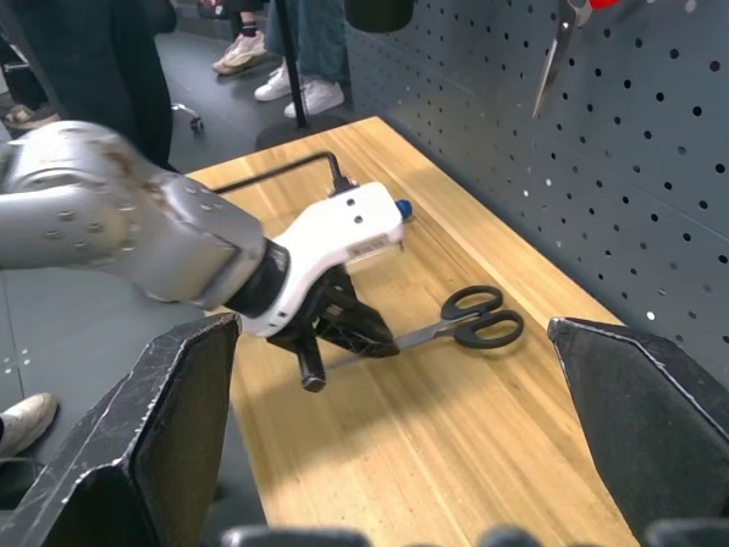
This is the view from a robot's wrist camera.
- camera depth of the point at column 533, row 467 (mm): 301
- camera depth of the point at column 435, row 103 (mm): 532
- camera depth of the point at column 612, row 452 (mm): 83
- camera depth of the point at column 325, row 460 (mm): 314
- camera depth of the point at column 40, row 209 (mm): 213
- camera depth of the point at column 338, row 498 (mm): 295
